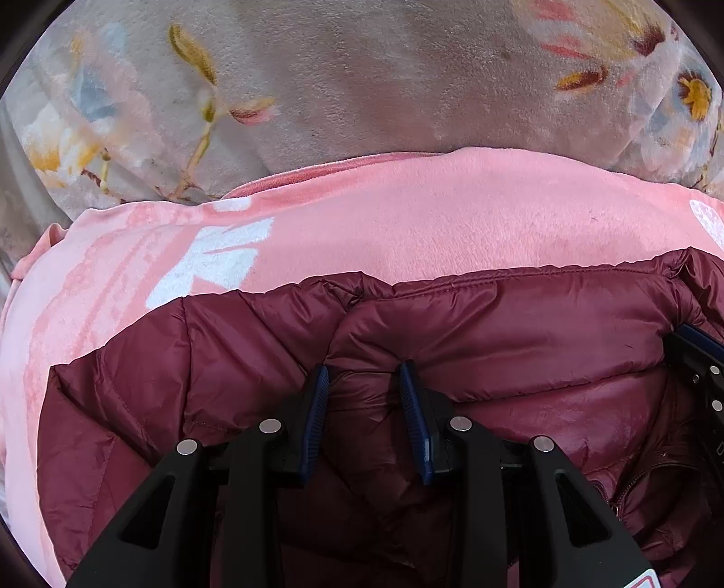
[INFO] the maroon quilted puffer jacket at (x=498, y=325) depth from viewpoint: 0.10 meters
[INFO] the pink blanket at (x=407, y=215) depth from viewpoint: 0.16 meters
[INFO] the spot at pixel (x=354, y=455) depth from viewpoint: 0.09 meters
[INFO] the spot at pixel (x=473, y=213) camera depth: 0.15 meters
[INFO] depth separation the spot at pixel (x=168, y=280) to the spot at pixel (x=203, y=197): 0.08 meters
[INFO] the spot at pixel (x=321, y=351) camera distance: 0.12 meters
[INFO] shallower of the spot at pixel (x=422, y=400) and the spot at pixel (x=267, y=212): the spot at pixel (x=422, y=400)
